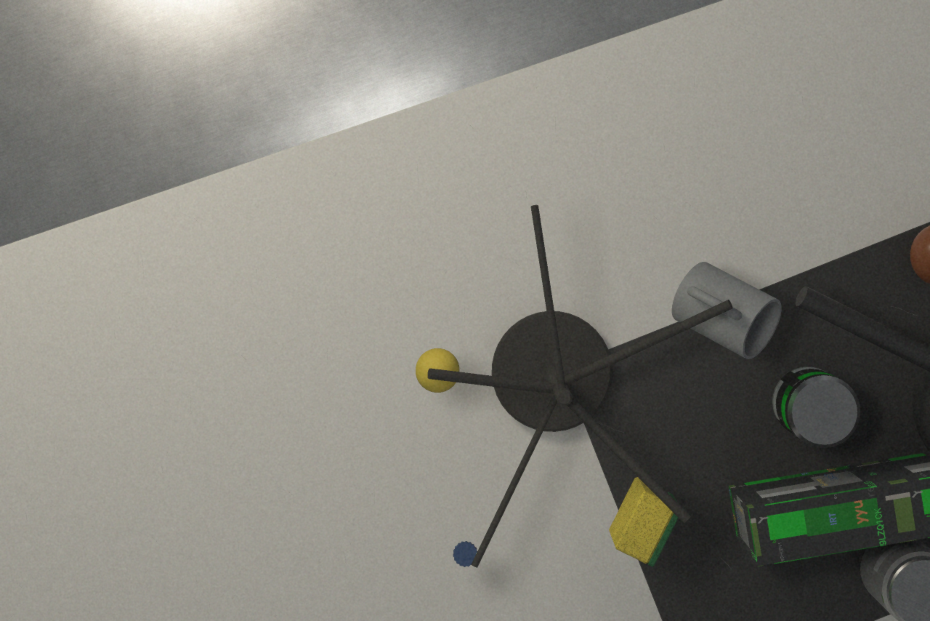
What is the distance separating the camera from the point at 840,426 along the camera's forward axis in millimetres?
2044

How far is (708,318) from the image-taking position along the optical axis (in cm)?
193.8

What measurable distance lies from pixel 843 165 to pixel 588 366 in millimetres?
381

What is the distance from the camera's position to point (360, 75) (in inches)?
119.74

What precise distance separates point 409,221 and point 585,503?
355mm

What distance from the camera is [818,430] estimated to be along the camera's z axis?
80.48 inches

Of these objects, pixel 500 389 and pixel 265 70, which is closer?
pixel 500 389

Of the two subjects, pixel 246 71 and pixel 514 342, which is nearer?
pixel 514 342

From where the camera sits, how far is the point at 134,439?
215.6 cm

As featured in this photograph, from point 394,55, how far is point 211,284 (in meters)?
0.976

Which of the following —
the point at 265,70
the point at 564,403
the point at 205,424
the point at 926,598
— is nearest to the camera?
the point at 564,403

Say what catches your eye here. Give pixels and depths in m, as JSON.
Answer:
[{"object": "bolt", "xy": [464, 553], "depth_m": 1.945}, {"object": "ball", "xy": [437, 363], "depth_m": 1.919}]

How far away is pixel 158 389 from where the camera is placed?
2.153 meters

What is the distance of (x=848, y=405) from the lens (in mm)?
2043

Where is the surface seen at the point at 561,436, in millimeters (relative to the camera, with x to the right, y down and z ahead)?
(103, 135, 2156)

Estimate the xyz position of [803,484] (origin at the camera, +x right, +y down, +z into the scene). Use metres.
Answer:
(0.350, 0.180, 2.086)

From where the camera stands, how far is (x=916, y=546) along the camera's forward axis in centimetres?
207.1

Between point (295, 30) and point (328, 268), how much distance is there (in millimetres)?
975
